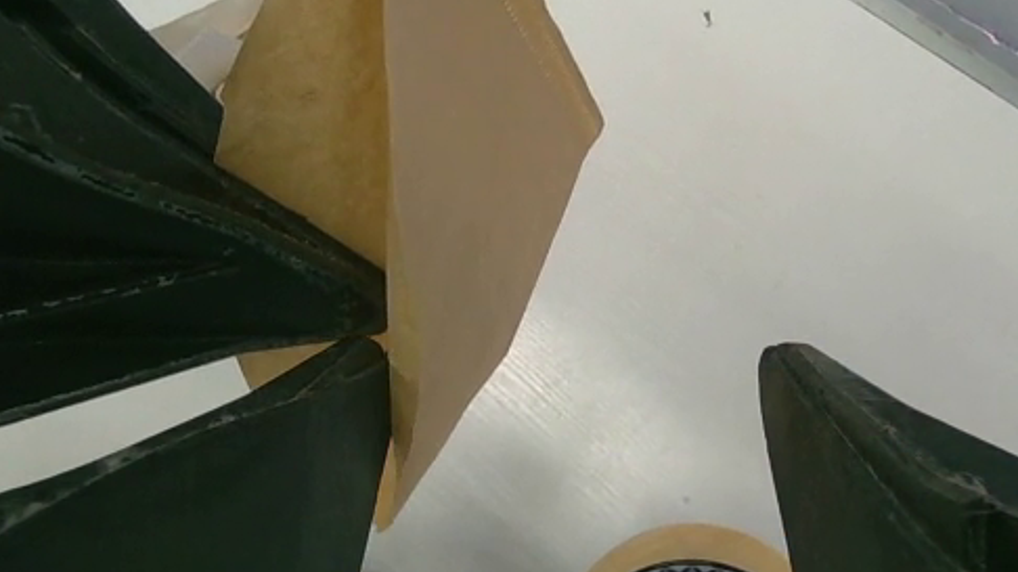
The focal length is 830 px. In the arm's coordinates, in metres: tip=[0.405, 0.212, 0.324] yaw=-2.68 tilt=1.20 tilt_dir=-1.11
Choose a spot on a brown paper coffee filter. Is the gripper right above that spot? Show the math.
Brown paper coffee filter: pixel (411, 105)
Where the gripper would land: (596, 469)
Gap right in the picture ≈ -0.022 m
Gap up in the picture ≈ 0.029 m
Picture right, in the arm's axes = (cos(yaw), sin(yaw)) = (cos(-2.68), sin(-2.68)) = (-0.895, -0.445)
Picture up, in the arm's axes = (-sin(yaw), cos(yaw)) = (0.445, -0.895)
Move = gap right · picture right + gap up · picture up = -0.022 · (-0.895, -0.445) + 0.029 · (0.445, -0.895) = (0.033, -0.016) m
Target = tip + move = (0.405, 0.212) + (0.033, -0.016) = (0.438, 0.196) m
Length of the move = √(0.033² + (-0.016)²) = 0.037 m
Lined up (within 0.02 m)? 0.037 ≥ 0.02, so no
